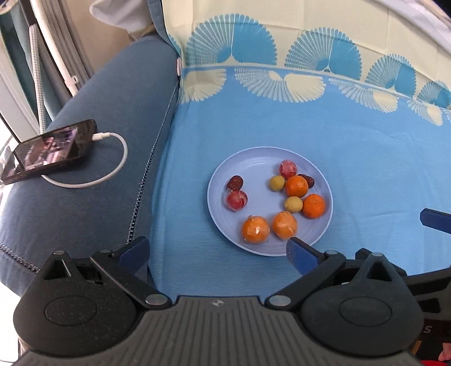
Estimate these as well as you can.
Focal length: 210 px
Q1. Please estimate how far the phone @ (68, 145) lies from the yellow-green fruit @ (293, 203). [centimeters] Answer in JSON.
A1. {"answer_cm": 32.5}

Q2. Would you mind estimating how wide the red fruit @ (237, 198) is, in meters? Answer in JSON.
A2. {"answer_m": 0.033}

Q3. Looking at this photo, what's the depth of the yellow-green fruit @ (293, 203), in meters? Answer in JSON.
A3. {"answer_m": 0.307}

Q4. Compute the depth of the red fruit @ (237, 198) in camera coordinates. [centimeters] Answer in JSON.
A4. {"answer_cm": 30.9}

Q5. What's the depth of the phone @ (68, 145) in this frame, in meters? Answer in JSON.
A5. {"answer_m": 0.204}

